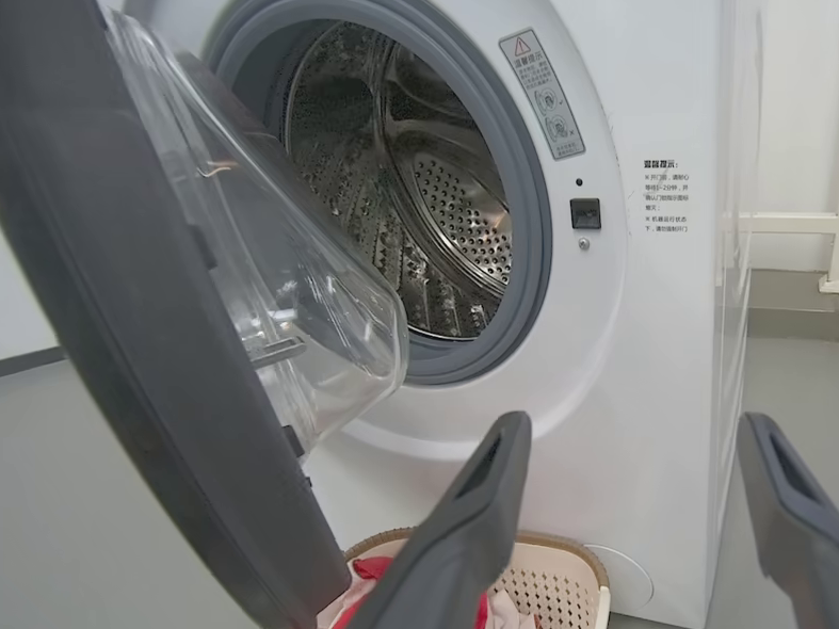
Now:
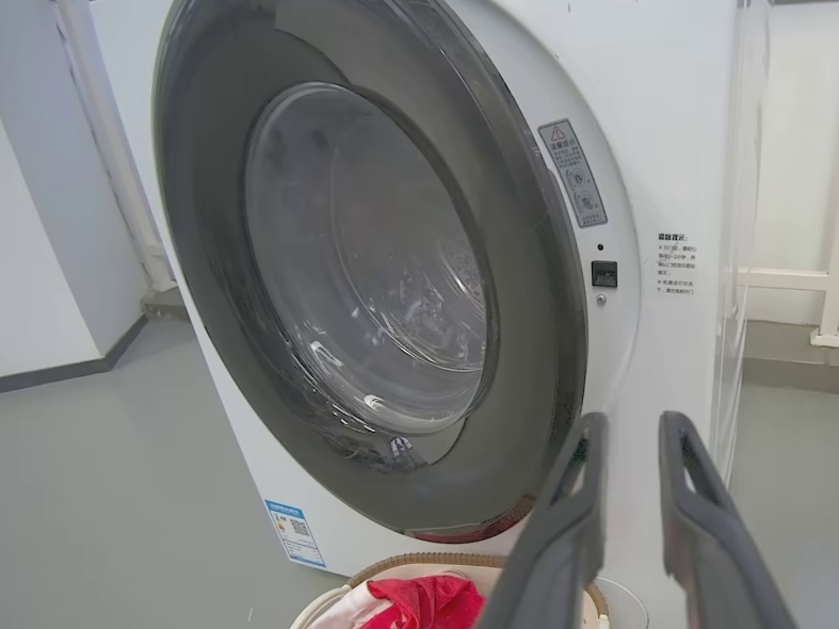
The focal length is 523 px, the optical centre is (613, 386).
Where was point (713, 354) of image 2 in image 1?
[712, 301]
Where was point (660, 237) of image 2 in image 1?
[646, 164]
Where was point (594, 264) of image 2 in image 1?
[573, 203]
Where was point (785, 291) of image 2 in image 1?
[791, 236]
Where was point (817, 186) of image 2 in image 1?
[823, 119]
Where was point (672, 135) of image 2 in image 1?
[654, 39]
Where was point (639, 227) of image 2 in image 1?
[621, 154]
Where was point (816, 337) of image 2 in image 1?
[825, 284]
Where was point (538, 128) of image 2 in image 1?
[499, 41]
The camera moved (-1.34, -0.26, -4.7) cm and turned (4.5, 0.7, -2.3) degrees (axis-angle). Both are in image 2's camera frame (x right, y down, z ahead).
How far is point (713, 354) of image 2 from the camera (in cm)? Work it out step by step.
Match in image 1: (712, 301)
Lens distortion: small
Corrected for the turn = (712, 301) rotated by (-4.5, -0.7, 2.3) degrees = (707, 347)
Disparity in y = 347 - 354 = -7 px, too small to triangulate
Estimated depth ≈ 43.7 cm
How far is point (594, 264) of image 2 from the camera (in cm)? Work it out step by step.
Match in image 1: (573, 203)
Lens distortion: small
Corrected for the turn = (573, 203) rotated by (-4.5, -0.7, 2.3) degrees = (574, 246)
Disparity in x = 574 - 594 = -20 px
Pixels from centre = 574 - 613 = -39 px
Depth = (focal length · move right - pixels from centre · move ahead) / disparity = (523 · (-1.34) - (-39) · (-4.7)) / (-20) = (-700.82 - 183.3) / (-20) = -884.12 / (-20) = 44.2 cm
